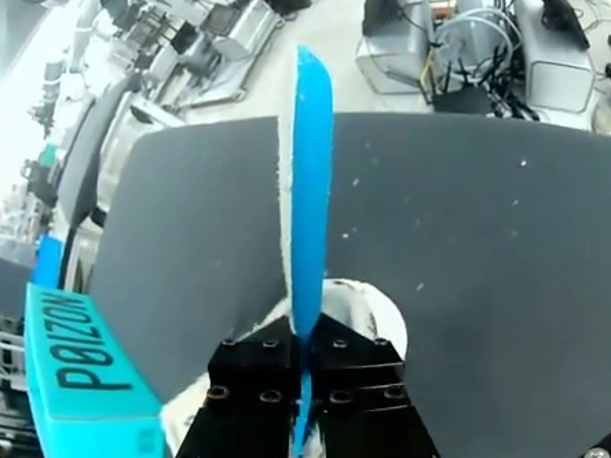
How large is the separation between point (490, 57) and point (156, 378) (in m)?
1.189

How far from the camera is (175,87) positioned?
93.60 inches

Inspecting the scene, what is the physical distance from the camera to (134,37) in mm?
2578

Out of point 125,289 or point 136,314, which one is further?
point 125,289

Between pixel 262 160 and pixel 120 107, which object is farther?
pixel 120 107

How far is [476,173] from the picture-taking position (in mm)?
168

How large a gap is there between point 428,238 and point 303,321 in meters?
0.119

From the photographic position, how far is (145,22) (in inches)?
101.24

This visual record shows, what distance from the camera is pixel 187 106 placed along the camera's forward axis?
2.009m

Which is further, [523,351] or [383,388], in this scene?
[523,351]

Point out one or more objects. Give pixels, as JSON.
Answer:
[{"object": "bright blue sole", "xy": [307, 191]}]

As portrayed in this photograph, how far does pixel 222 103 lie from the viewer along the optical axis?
1781mm

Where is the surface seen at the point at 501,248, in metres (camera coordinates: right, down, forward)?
(0.120, 0.013, 0.149)

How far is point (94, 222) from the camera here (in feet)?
3.309

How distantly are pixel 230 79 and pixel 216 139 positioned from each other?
1651mm

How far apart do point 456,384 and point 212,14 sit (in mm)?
2060

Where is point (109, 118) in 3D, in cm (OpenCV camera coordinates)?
(-81.0, -44.1, 93.5)

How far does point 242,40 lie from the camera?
1538mm
